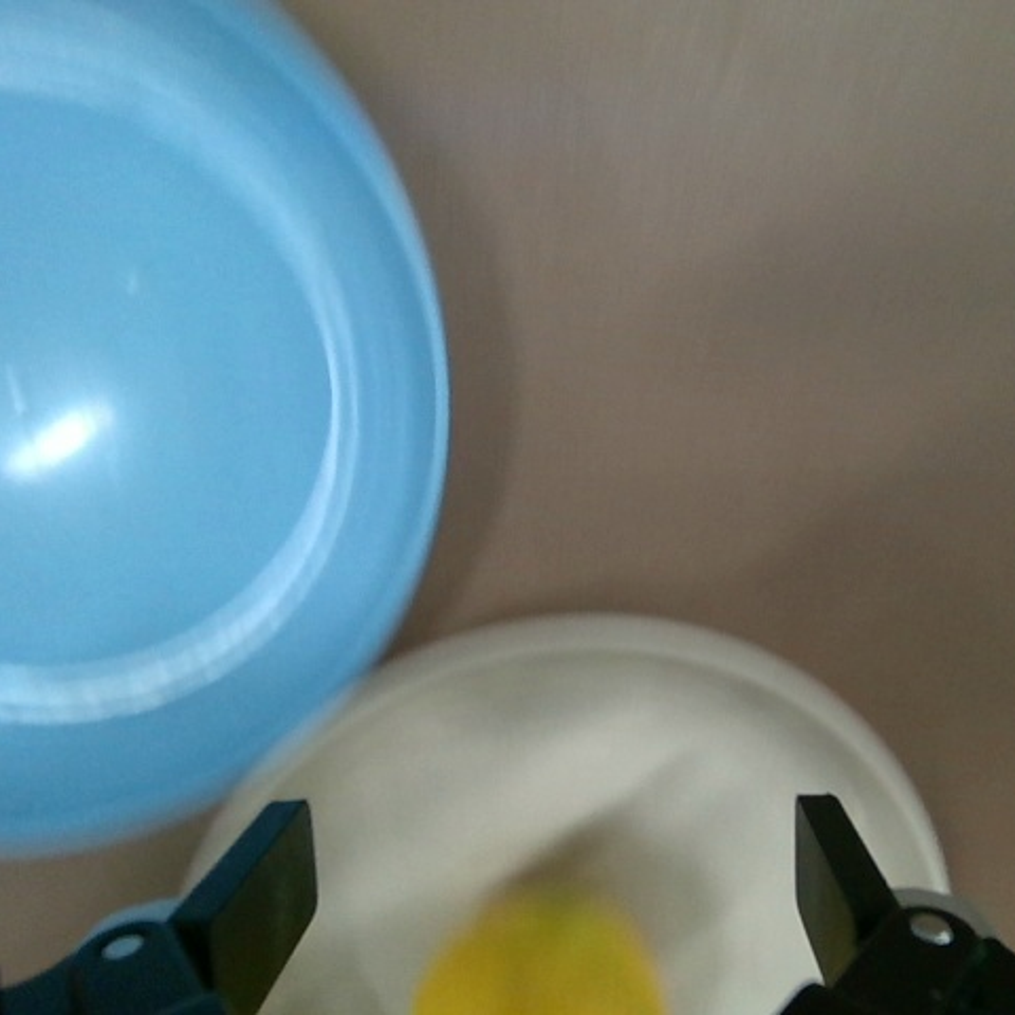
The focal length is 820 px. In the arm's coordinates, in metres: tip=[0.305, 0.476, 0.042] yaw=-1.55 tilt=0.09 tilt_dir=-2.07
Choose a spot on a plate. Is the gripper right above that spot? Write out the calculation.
Plate: at (626, 709)
Spot straight below the gripper: (553, 715)
Offset right in the image ≈ 0.019 m
Offset up in the image ≈ 0.002 m
Image right, in the arm's axes = (cos(yaw), sin(yaw)) = (cos(-1.55), sin(-1.55)) = (0.021, -1.000)
Image up, in the arm's axes = (-sin(yaw), cos(yaw)) = (1.000, 0.021)
Move = offset right × image right + offset up × image up = 0.019 × (0.021, -1.000) + 0.002 × (1.000, 0.021) = (0.002, -0.019) m
Target = tip + move = (0.305, 0.476) + (0.002, -0.019) = (0.307, 0.457) m
Distance to move = √(0.002² + (-0.019)²) = 0.019 m
Lined up (within 0.02 m)? 0.019 < 0.02, so yes
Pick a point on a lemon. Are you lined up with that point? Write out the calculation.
Lemon: at (546, 965)
Spot straight below the gripper: (553, 715)
Offset right in the image ≈ -0.003 m
Offset up in the image ≈ -0.059 m
Image right, in the arm's axes = (cos(yaw), sin(yaw)) = (cos(-1.55), sin(-1.55)) = (0.021, -1.000)
Image up, in the arm's axes = (-sin(yaw), cos(yaw)) = (1.000, 0.021)
Move = offset right × image right + offset up × image up = -0.003 × (0.021, -1.000) + (-0.059) × (1.000, 0.021) = (-0.059, 0.002) m
Target = tip + move = (0.305, 0.476) + (-0.059, 0.002) = (0.246, 0.478) m
Distance to move = √((-0.059)² + 0.002²) = 0.059 m
Lined up (within 0.02 m)? 0.059 ≥ 0.02, so no
